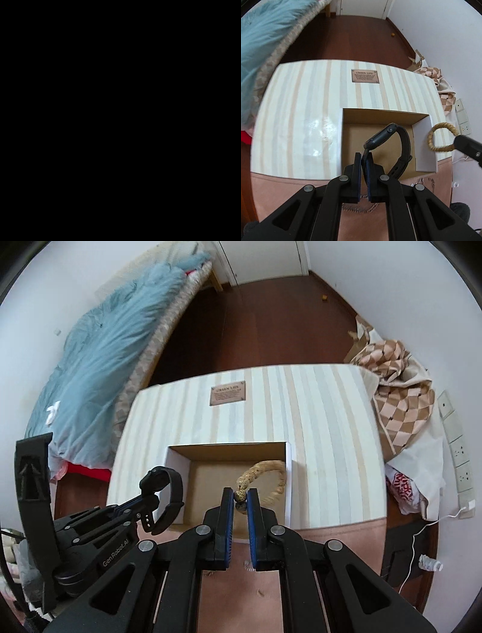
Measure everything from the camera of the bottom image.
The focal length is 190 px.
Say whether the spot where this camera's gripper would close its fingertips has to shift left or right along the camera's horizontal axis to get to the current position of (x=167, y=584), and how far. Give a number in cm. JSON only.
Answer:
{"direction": "left", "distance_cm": 2.4}

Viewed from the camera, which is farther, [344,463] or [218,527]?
[344,463]

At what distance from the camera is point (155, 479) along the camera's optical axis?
0.626ft

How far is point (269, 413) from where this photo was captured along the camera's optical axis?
0.320 m

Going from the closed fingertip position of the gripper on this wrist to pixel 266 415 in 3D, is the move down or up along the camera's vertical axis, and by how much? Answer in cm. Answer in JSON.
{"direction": "up", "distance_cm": 9.0}

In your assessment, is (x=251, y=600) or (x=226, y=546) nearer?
(x=226, y=546)

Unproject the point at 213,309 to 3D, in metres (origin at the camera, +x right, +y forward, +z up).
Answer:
(-0.250, 1.413, 1.295)

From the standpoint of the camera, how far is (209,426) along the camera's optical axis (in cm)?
34.7

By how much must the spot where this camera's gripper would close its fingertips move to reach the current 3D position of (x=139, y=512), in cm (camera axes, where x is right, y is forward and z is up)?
(-10.6, 3.7, -3.3)

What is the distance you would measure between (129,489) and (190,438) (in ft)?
0.610

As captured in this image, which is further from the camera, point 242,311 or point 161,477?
point 242,311

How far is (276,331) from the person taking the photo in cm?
104.6

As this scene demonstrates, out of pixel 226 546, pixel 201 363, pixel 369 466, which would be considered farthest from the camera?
pixel 201 363

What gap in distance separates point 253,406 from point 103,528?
297 millimetres

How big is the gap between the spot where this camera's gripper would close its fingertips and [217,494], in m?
0.171

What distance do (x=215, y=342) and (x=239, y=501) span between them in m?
1.305

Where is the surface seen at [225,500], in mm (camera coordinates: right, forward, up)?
(-8, 107, -32)

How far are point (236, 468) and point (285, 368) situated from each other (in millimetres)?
222

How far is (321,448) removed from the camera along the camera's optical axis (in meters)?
0.272

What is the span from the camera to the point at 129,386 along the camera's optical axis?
1.716 feet

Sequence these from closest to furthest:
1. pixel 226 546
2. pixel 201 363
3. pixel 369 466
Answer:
1. pixel 226 546
2. pixel 369 466
3. pixel 201 363

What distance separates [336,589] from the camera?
0.139ft

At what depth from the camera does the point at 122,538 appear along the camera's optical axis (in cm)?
10.9

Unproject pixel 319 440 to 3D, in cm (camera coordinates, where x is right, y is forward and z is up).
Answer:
(12.7, 27.7, 0.9)

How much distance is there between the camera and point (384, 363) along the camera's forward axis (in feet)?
1.520

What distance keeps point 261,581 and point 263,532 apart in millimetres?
217

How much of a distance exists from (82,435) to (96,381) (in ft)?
0.512
